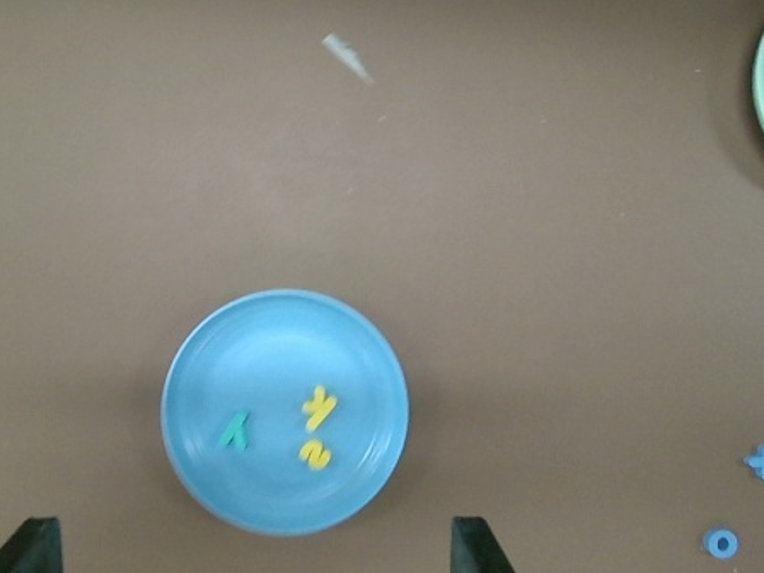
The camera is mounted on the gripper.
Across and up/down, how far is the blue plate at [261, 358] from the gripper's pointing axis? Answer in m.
left by 0.022; down by 0.035
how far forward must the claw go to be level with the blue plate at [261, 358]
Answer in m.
0.380
